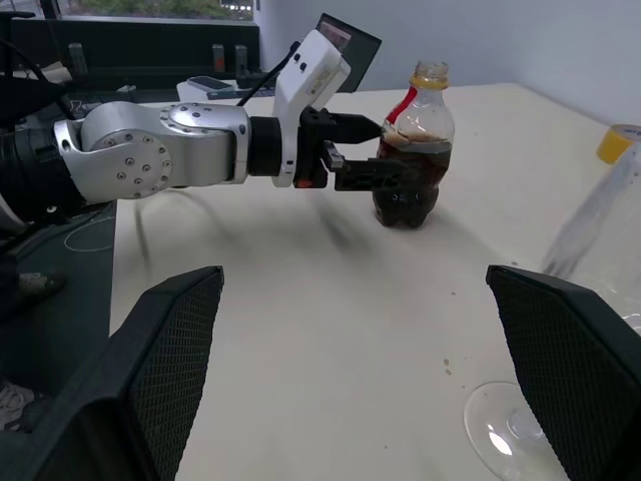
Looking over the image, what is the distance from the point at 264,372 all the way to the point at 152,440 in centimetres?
19.9

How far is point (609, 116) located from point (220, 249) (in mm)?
691

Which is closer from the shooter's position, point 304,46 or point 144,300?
point 144,300

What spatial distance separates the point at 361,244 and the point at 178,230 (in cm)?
16.7

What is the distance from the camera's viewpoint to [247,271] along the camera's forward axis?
1.069 ft

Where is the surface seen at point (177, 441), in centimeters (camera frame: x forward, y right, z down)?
(7.2, -2.5, 3.7)

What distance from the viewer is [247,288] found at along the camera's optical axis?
0.31 metres

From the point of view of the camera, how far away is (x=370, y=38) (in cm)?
84.8

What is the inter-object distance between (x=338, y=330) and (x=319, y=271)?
0.06 m

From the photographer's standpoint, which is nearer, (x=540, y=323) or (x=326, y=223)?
(x=540, y=323)

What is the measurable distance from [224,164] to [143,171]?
5.9 cm

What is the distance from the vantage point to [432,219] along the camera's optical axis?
1.324 ft

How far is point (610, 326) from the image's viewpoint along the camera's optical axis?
0.07 m

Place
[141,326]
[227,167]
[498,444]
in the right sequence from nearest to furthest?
[141,326]
[498,444]
[227,167]

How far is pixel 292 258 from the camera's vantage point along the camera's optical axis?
344 millimetres

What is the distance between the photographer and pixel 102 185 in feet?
0.89

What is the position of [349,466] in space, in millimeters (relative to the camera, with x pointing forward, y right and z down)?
(214, 19, 123)

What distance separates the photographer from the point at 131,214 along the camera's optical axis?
37.5 centimetres

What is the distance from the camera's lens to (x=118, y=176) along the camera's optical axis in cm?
27.1

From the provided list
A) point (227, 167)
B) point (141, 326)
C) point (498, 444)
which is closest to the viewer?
point (141, 326)

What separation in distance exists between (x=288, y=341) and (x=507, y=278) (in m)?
0.20

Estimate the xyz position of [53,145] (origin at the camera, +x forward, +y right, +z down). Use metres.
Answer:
(0.257, -0.172, -0.062)
